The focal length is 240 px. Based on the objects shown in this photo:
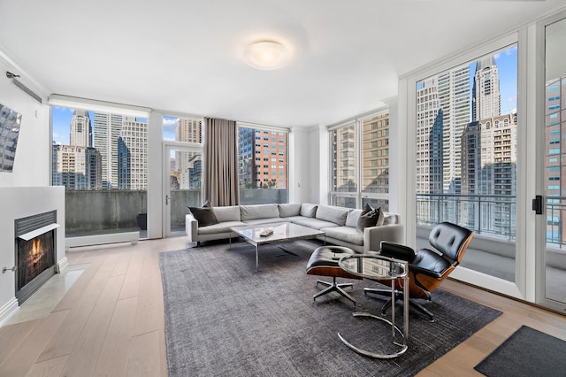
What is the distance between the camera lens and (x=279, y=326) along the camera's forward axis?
1.98 m

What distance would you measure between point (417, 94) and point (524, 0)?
56.1 inches

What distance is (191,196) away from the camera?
5.57 metres

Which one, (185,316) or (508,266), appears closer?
(185,316)

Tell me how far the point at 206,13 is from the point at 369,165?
4301 mm

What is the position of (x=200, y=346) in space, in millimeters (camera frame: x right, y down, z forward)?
(-601, 1147, 1739)

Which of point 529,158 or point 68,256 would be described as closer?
point 529,158

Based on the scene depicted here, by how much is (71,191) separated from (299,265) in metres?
4.59

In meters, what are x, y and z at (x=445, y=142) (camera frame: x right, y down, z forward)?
(2.31, -0.65, 3.40)

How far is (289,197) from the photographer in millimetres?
6844

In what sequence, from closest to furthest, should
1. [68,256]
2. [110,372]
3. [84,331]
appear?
[110,372]
[84,331]
[68,256]

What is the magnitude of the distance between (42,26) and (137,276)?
9.51 feet

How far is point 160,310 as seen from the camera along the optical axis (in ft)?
7.45

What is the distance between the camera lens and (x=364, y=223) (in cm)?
387

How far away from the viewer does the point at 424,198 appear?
348cm

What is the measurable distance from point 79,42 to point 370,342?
13.5 ft

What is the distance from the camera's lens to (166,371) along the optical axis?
4.94ft

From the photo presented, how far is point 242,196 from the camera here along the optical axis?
629 centimetres

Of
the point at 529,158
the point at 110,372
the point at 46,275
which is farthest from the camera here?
the point at 46,275

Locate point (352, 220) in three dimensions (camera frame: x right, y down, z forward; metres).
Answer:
(1.33, 0.62, 4.57)

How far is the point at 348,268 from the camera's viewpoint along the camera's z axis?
1949 millimetres

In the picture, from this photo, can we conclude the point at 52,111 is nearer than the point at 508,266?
No

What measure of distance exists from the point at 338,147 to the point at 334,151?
0.56 feet
